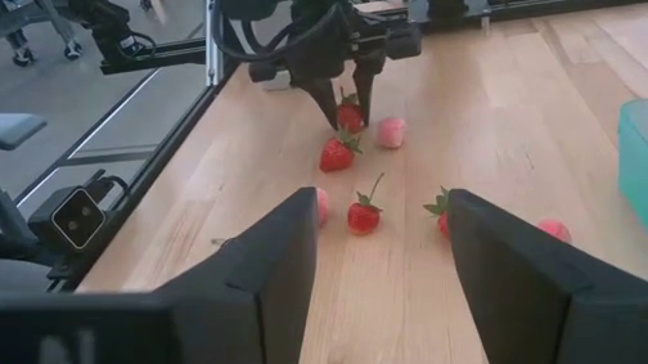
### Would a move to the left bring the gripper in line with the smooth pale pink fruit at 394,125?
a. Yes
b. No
b.

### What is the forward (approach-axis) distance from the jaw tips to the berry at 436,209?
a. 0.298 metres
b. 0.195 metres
b.

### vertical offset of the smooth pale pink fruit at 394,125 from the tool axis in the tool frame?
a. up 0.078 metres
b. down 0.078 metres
b.

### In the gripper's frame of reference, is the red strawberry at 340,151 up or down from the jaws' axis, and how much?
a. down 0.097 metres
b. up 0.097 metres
a.

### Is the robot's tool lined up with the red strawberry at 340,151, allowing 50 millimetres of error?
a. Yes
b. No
b.

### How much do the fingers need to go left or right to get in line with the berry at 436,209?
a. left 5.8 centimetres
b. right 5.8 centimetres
b.

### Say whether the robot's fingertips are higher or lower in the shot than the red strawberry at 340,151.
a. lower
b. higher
a.

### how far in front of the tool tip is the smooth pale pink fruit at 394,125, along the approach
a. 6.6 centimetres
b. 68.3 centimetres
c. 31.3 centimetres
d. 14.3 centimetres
c.

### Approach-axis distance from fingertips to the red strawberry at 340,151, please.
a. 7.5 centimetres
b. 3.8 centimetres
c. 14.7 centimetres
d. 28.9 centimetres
d.

